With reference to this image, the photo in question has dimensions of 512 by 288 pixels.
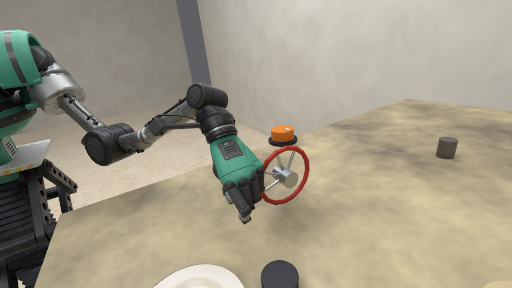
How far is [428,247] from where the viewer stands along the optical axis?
0.37m

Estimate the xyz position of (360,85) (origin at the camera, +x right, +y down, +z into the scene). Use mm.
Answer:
(841, -471, 1850)

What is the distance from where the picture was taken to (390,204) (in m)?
0.47

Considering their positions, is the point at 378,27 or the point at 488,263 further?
the point at 378,27

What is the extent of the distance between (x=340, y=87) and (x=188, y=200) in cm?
183.6

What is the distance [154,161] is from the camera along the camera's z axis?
2955 millimetres

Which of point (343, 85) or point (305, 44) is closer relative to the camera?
point (343, 85)

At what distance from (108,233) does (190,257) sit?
8.26 inches

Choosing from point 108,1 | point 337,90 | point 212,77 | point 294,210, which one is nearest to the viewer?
point 294,210

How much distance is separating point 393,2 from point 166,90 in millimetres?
5940

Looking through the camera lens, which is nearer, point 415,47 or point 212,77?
point 415,47

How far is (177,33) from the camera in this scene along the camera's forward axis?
6087mm

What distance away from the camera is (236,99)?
13.076 ft

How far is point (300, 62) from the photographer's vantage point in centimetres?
236.9

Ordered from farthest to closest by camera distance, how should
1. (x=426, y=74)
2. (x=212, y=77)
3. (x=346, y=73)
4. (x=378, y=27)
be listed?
1. (x=212, y=77)
2. (x=346, y=73)
3. (x=378, y=27)
4. (x=426, y=74)

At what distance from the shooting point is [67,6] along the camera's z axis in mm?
4891

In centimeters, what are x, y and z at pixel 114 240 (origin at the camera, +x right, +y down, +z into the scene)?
(-28.3, 19.3, 46.0)

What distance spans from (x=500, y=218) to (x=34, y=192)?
1122 millimetres

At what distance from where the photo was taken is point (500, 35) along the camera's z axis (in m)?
1.12

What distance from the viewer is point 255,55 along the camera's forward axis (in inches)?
120.85

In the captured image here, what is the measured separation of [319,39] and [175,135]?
2732mm

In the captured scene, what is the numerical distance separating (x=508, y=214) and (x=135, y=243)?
27.38 inches

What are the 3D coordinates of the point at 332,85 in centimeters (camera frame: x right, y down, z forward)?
(69.7, -53.3, 209.5)
